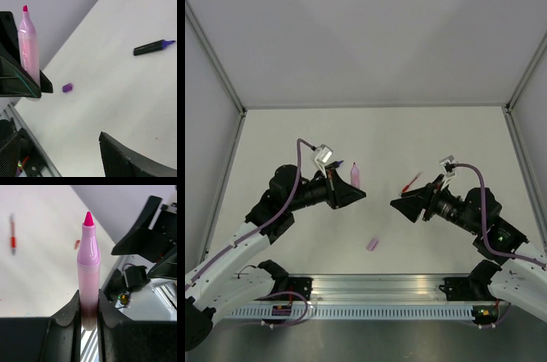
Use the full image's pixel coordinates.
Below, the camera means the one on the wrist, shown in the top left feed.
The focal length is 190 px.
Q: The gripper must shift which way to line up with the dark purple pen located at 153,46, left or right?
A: Right, that's it.
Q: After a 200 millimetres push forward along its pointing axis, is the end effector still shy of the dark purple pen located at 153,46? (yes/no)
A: Yes.
